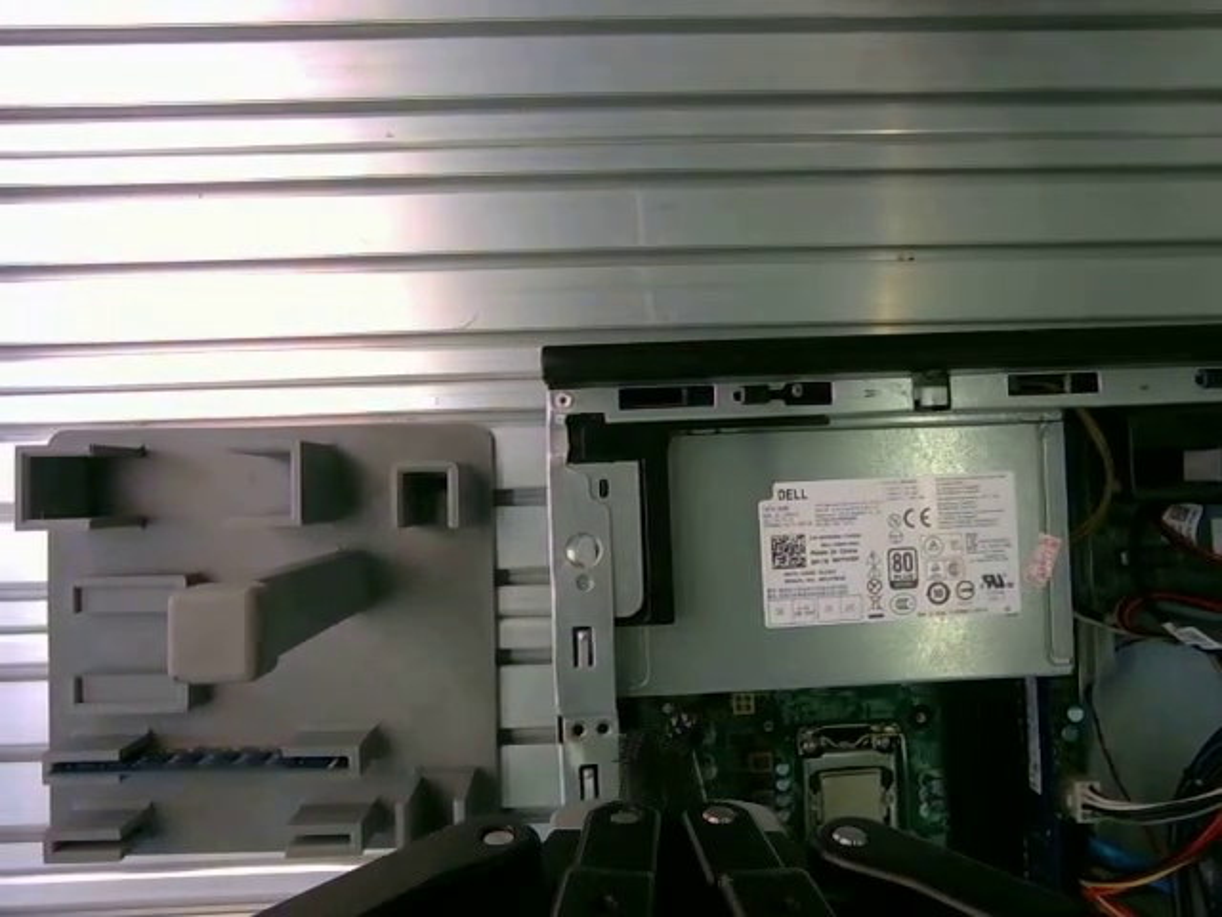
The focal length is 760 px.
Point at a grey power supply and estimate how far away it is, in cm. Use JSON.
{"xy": [839, 556], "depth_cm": 22.3}
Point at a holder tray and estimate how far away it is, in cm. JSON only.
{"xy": [249, 629], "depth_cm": 23.2}
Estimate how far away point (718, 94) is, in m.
0.38
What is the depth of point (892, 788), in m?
0.36
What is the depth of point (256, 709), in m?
0.37
